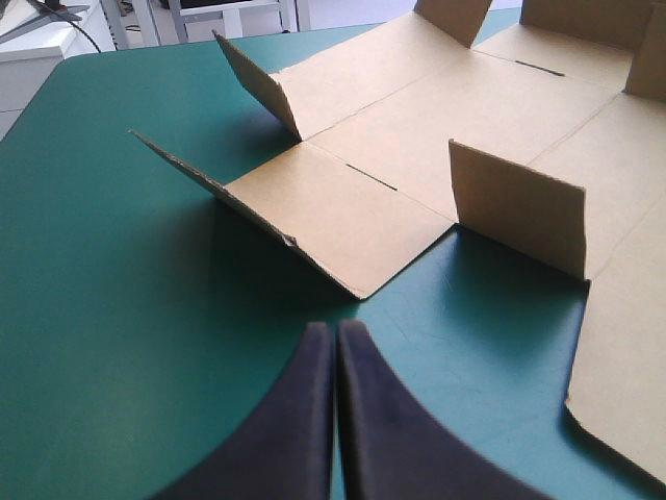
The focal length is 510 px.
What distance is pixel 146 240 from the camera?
16.18 inches

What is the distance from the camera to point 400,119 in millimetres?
521

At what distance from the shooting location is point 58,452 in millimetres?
283

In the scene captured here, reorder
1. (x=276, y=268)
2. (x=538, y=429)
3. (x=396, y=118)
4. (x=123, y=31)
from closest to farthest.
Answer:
1. (x=538, y=429)
2. (x=276, y=268)
3. (x=396, y=118)
4. (x=123, y=31)

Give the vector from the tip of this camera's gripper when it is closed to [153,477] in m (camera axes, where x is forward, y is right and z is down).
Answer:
(0.150, -0.093, 0.100)

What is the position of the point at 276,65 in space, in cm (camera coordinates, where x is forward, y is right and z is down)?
(64.1, -6.5, -19.8)

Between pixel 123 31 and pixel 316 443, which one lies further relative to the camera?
pixel 123 31

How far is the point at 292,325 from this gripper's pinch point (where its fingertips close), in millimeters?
220

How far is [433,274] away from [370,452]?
0.300m

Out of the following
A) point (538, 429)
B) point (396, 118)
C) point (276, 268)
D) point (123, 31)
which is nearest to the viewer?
point (538, 429)

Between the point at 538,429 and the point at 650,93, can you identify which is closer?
the point at 538,429

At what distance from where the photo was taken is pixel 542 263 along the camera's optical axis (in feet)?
1.187

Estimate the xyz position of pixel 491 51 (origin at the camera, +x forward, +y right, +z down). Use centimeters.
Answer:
(62.0, 19.5, -20.7)

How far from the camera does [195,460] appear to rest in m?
0.274

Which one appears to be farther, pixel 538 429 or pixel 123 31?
pixel 123 31

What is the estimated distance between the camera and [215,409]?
29.5cm

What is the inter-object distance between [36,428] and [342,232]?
9.15 inches

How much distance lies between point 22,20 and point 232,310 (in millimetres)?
1314

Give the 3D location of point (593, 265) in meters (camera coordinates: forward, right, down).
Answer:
(0.357, 0.182, 0.028)

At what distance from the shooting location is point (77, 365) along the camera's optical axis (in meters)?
0.326

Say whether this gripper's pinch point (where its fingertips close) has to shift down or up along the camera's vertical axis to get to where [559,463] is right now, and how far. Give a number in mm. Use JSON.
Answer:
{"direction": "down", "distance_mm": 88}

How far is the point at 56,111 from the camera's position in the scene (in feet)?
1.929

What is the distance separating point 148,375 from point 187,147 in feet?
0.852

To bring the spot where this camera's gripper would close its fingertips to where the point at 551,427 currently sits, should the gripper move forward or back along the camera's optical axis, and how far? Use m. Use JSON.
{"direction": "forward", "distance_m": 0.154}

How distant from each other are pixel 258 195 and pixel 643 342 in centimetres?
29.8

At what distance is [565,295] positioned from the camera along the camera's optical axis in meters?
0.338

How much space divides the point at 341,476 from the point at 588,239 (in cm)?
24.4
